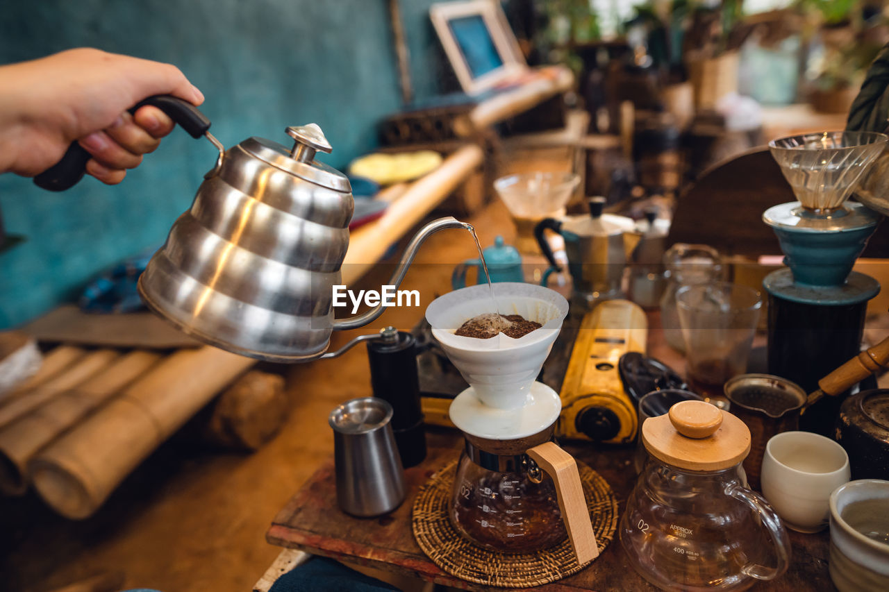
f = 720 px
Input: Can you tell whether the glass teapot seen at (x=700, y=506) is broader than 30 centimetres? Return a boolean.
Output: False
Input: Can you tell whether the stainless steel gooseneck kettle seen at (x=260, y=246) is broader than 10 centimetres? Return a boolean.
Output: True
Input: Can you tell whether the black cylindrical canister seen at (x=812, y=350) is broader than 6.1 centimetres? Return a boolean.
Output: True
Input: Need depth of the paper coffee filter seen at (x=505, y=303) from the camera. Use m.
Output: That's 0.604 metres.
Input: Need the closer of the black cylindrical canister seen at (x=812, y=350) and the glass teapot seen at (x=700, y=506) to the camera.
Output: The glass teapot is nearer.
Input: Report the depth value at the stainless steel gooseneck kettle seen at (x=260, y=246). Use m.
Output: It's roughly 0.502 metres from the lens.
